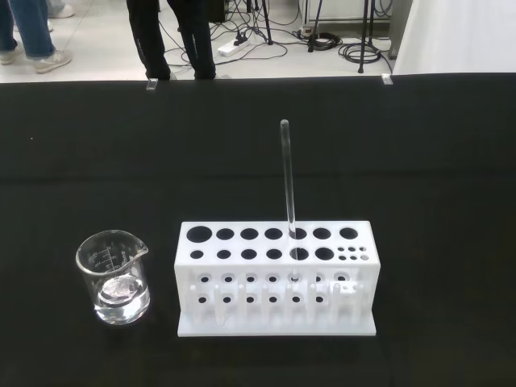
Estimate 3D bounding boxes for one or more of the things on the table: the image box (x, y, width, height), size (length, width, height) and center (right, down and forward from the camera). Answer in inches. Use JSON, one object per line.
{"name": "white test tube rack", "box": [175, 221, 205, 115], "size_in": [8.8, 3.8, 3.4], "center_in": [0.8, 3.9, 22.9]}
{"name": "glass beaker", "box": [76, 231, 74, 94], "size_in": [2.7, 2.6, 3.8], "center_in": [-6.4, 4.0, 22.7]}

